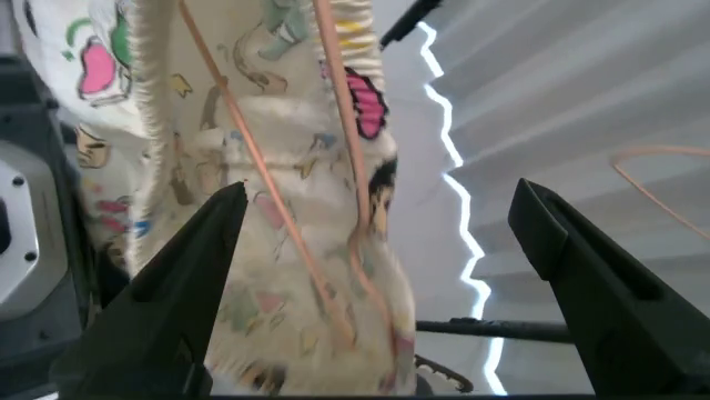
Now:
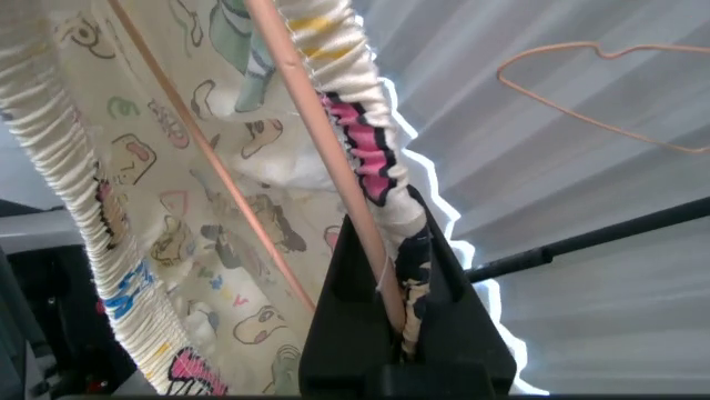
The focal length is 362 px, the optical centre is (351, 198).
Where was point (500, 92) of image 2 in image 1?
[560, 147]
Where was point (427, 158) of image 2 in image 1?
[465, 189]
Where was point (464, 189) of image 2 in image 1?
[493, 230]
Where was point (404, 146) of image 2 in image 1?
[446, 170]
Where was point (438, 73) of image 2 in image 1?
[501, 111]
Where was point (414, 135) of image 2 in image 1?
[459, 163]
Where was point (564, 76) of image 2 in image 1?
[633, 150]
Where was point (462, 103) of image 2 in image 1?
[517, 147]
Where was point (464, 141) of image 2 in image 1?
[508, 184]
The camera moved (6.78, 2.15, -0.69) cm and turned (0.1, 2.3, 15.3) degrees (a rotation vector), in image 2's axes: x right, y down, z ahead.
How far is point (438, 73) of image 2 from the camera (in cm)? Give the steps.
Same point in image 1: (501, 111)
Lens distortion: small
With the camera's turn undone = (501, 111) rotated by (-0.1, -2.3, -15.3) degrees = (457, 79)
Disparity in x = 457 - 438 = 19 px
Pixels from centre = 457 - 351 = 106 px
Depth = (focal length * move right - pixels from centre * move ahead) / disparity = (362 * 6.78 - 106 * (-0.69)) / 19 = (2454.36 - (-73.14)) / 19 = 2527.5 / 19 = 133.0 cm
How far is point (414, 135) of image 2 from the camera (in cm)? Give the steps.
Same point in image 1: (459, 163)
Lens distortion: small
With the camera's turn undone = (459, 163) rotated by (-0.1, -2.3, -15.3) degrees = (431, 139)
Disparity in x = 431 - 414 = 17 px
Pixels from centre = 431 - 351 = 80 px
Depth = (focal length * move right - pixels from centre * move ahead) / disparity = (362 * 6.78 - 80 * (-0.69)) / 17 = (2454.36 - (-55.2)) / 17 = 2509.56 / 17 = 147.6 cm
